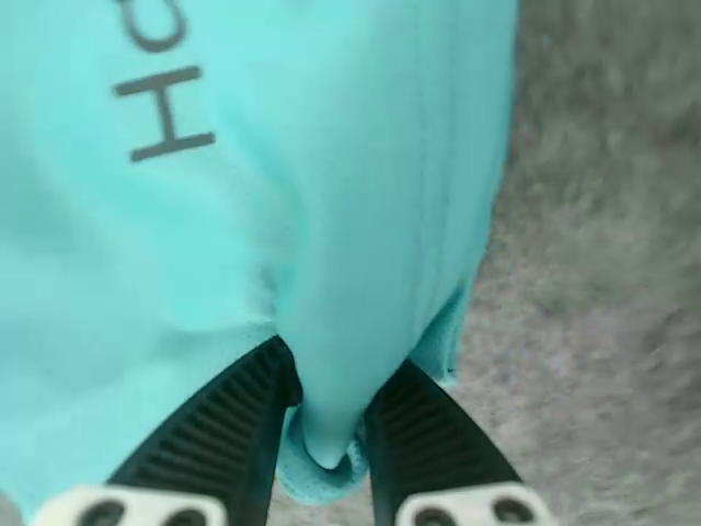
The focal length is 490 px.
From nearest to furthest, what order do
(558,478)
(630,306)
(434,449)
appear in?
(434,449) → (630,306) → (558,478)

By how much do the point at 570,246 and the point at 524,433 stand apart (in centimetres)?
6.7

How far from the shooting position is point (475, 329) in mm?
149

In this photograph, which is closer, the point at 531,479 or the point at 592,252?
the point at 592,252

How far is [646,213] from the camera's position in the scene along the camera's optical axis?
0.132 metres

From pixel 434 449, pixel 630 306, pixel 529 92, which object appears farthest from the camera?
pixel 630 306

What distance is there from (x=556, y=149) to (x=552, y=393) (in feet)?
0.256

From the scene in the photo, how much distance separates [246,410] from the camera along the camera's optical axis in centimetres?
9.8

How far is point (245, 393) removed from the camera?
0.102 m

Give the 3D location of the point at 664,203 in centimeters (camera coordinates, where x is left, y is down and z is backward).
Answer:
(-8.0, -1.6, -13.1)

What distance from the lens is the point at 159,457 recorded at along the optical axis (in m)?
0.084

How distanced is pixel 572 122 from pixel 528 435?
0.102m

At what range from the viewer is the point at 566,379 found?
15.5 cm

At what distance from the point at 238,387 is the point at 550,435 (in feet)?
0.368

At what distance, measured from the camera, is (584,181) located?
12.9cm

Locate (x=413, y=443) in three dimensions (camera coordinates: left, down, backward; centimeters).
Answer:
(-1.0, 3.3, -9.1)

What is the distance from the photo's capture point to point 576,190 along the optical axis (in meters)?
0.130

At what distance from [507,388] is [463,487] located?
3.25 inches

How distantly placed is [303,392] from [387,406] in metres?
0.026

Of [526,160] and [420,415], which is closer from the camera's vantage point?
[420,415]

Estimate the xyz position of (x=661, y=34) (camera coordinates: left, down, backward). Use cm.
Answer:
(-6.9, -5.3, -11.4)

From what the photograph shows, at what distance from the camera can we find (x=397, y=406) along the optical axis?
101 mm
